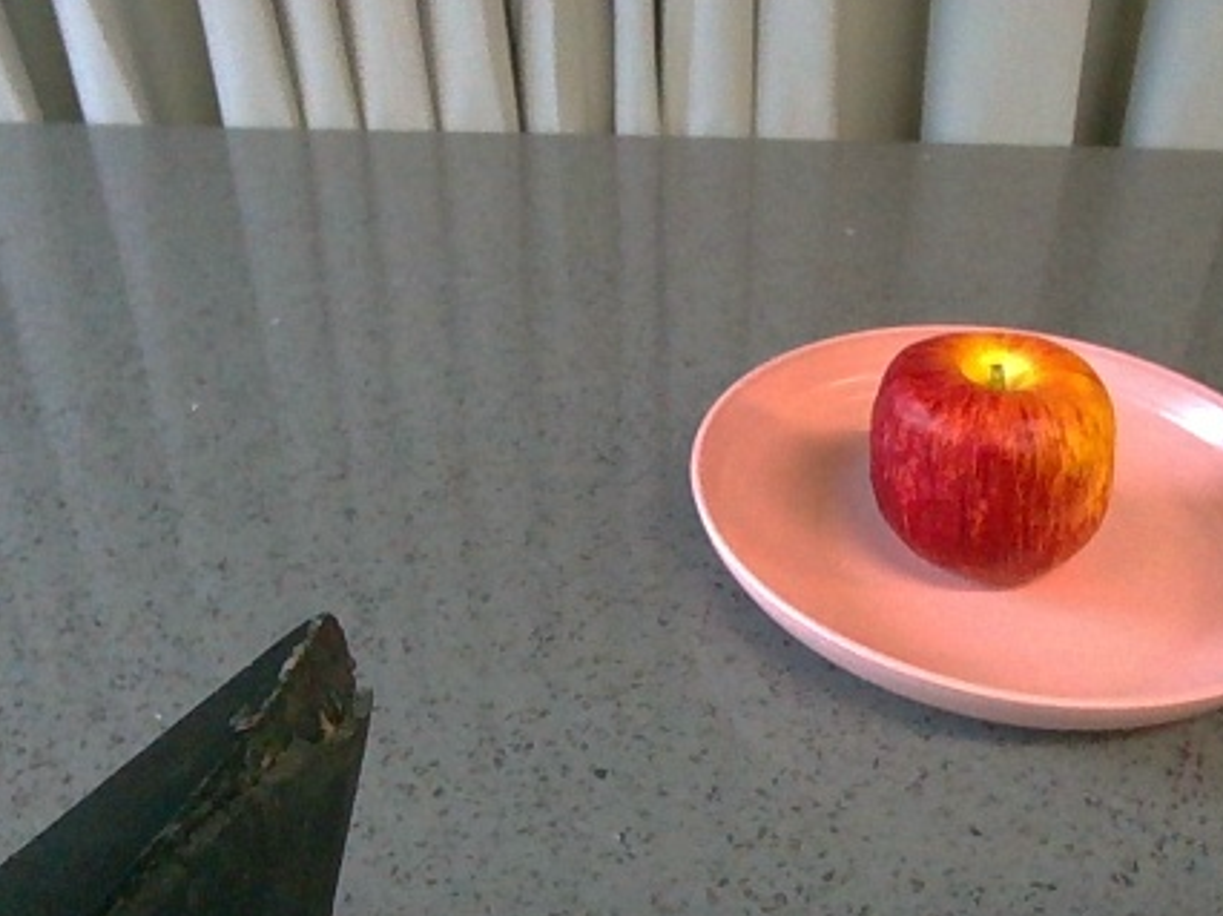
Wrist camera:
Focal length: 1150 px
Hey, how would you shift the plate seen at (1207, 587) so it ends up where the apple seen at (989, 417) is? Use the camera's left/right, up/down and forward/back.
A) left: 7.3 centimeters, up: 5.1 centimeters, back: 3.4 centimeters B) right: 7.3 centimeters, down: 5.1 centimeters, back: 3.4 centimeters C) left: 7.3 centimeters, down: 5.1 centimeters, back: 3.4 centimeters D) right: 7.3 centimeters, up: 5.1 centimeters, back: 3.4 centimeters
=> A
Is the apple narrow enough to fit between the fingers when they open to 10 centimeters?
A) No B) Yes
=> B
